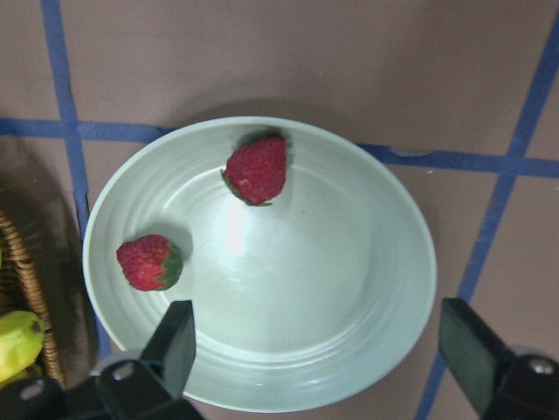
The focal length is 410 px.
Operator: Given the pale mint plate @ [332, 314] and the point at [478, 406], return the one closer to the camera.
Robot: The point at [478, 406]
